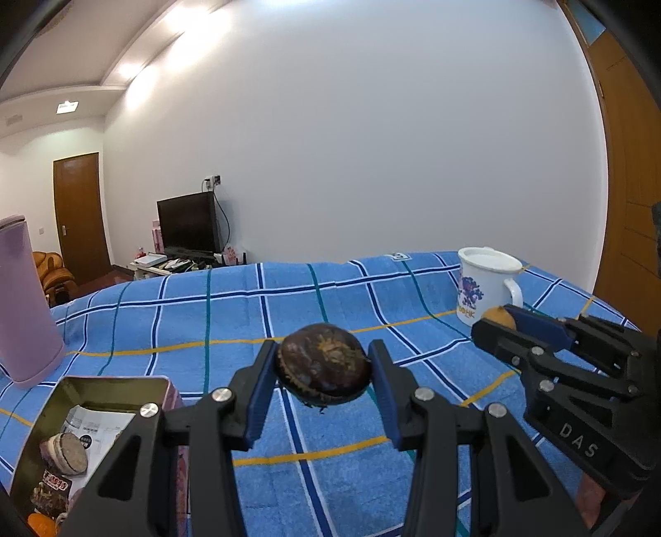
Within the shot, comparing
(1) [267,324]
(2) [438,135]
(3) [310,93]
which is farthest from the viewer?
(3) [310,93]

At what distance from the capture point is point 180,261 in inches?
69.99

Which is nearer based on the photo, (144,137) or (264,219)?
(264,219)

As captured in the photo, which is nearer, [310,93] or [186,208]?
[310,93]

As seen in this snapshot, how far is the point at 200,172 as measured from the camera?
164.8cm

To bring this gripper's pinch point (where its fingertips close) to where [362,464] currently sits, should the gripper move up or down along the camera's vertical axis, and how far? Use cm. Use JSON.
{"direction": "down", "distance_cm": 9.5}

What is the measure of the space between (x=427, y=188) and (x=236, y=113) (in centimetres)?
131.3

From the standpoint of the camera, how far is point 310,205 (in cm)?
137.3

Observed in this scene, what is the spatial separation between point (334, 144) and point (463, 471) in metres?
1.376

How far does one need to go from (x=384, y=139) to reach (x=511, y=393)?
1.221 metres

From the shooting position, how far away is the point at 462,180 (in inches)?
38.79

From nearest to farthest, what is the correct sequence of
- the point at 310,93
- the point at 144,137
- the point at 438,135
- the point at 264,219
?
the point at 438,135 → the point at 310,93 → the point at 264,219 → the point at 144,137

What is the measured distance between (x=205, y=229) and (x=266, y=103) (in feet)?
3.126

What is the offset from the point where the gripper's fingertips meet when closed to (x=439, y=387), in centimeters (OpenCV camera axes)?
(11.2, 6.6, 7.9)

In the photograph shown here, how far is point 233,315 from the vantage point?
314mm

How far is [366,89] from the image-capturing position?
1.004 meters

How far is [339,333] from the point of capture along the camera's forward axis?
113 millimetres

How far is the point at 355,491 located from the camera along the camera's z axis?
0.408 feet

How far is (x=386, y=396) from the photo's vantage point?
0.267ft

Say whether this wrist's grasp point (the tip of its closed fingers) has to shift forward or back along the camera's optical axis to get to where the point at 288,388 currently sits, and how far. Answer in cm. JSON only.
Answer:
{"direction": "back", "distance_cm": 3.4}

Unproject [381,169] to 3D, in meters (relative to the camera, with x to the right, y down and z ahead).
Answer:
(0.286, -0.558, 1.143)

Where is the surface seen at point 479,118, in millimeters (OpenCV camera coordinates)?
(733, -768, 827)

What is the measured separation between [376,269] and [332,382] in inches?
11.91

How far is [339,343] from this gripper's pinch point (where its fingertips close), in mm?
26

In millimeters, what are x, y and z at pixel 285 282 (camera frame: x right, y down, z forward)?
(-54, 0, 355)

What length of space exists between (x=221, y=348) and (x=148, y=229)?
272.9cm
